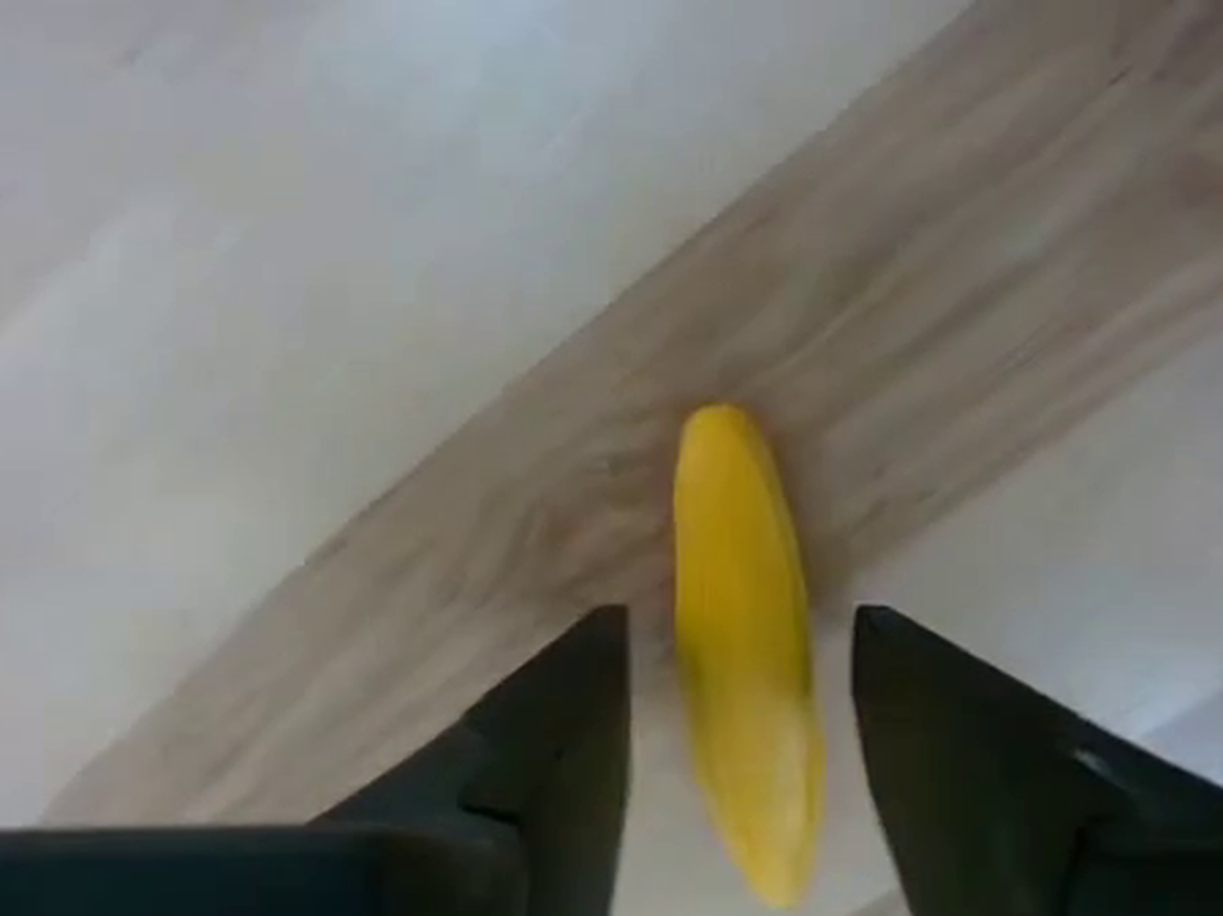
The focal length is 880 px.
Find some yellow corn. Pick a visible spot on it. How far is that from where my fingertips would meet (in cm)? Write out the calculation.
Where the fingertips would meet: pixel (742, 653), depth ~ 11.0 cm
Yellow corn: pixel (748, 653), depth ~ 10.2 cm
Ahead = object depth - fingertip depth = 10.2 - 11.0 = -0.8 cm
Right of the fingertips ~ 0.0 cm
Down from the fingertips ~ -0.1 cm
Total distance = sqrt(ahead**2 + right**2 + down**2) = sqrt((-0.8)**2 + 0.0**2 + (-0.1)**2) = 0.8 cm
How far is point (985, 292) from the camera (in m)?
0.10
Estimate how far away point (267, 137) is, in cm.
9.6
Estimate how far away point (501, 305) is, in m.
0.10
